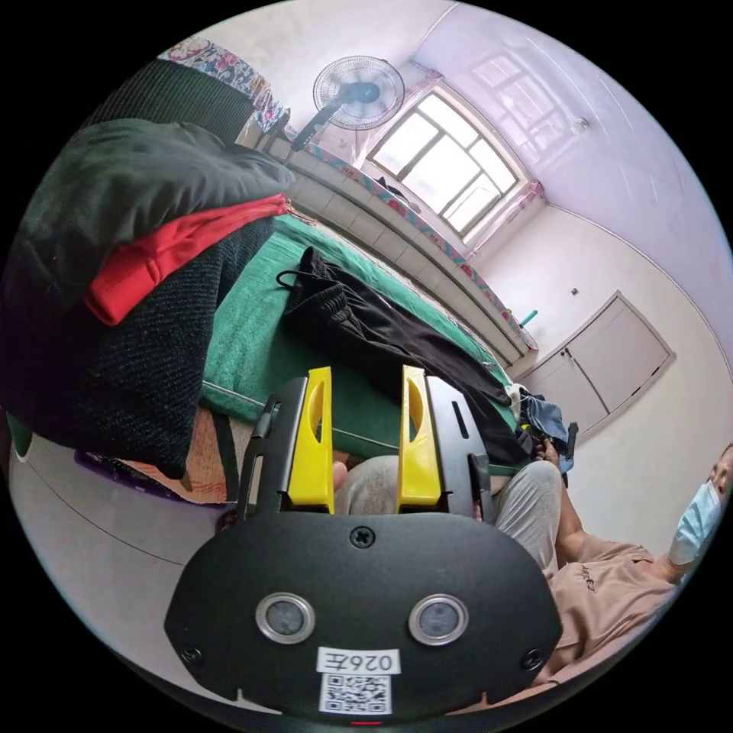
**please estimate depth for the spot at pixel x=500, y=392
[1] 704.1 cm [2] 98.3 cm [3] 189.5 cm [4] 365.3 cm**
2

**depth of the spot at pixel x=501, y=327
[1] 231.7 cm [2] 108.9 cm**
1

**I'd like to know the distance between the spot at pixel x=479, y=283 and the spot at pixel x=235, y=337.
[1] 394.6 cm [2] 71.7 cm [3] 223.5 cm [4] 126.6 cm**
3

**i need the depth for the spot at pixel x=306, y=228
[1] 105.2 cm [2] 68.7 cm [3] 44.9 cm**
2

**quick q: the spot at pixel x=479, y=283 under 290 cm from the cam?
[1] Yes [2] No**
1

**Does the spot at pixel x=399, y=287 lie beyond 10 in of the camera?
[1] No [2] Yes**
2

